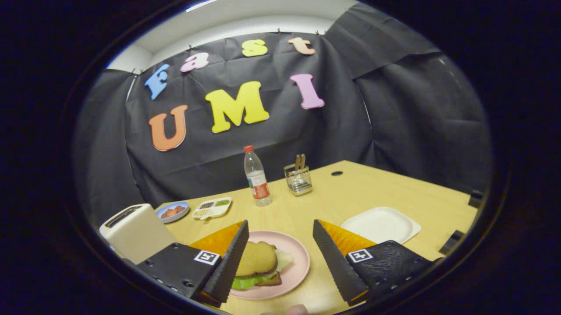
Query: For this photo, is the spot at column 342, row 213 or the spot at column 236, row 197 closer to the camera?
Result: spot at column 342, row 213
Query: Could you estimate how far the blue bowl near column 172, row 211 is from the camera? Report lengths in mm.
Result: 442
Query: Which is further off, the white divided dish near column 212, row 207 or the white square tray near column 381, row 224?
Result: white divided dish
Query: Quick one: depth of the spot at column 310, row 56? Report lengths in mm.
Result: 808
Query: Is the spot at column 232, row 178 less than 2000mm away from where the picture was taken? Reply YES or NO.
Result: YES
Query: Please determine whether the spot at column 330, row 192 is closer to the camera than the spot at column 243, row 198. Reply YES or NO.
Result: YES
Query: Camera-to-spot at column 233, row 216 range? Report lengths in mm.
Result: 421
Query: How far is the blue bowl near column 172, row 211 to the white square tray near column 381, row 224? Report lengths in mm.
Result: 763
